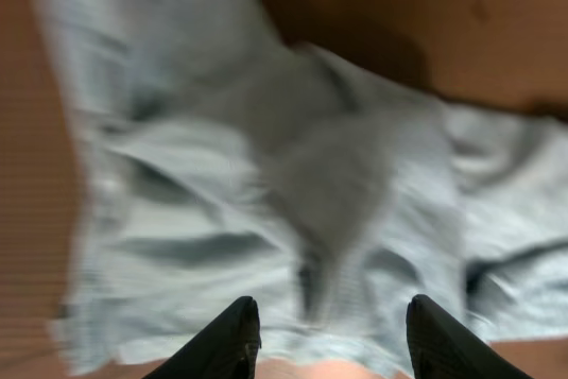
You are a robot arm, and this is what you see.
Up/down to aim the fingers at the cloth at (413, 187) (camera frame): Up
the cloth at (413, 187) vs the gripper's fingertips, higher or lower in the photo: Higher
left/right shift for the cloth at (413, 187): Right by 3.4 cm
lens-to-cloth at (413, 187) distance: 14.5 cm
